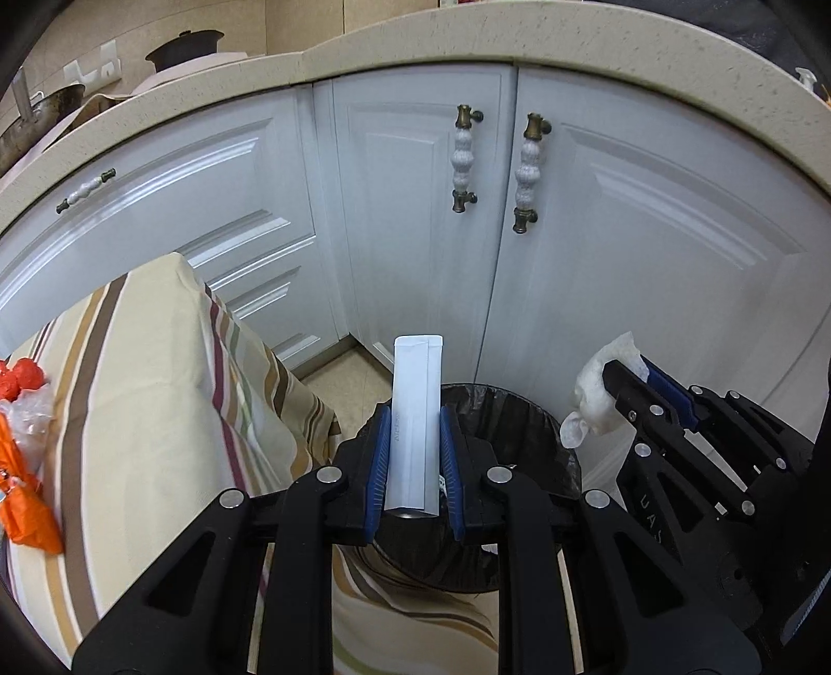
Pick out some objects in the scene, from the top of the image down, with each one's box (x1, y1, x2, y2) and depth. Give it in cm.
1. white kitchen cabinet: [328, 64, 516, 382], 47.5 cm
2. black trash can: [373, 384, 581, 593], 40.9 cm

